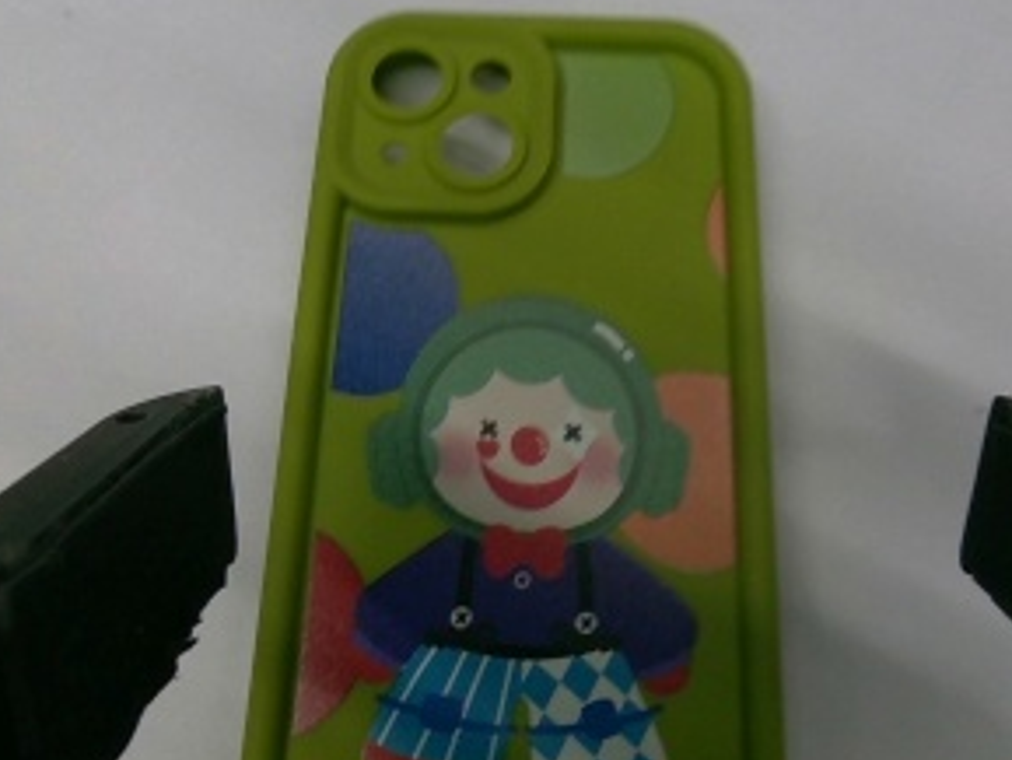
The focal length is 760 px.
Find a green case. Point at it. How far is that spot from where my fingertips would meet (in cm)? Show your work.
Where the fingertips would meet: at (582, 401), depth ≈ 11.2 cm
Green case: at (520, 628), depth ≈ 11.0 cm
Ahead = object depth - fingertip depth = 11.0 - 11.2 = -0.2 cm
Right of the fingertips ≈ -0.9 cm
Down from the fingertips ≈ 3.3 cm
Total distance = √(ahead² + right² + down²) = √((-0.2)² + (-0.9)² + 3.3²) = 3.4 cm
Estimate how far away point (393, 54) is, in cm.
13.6
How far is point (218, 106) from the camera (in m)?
0.149
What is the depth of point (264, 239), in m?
0.140
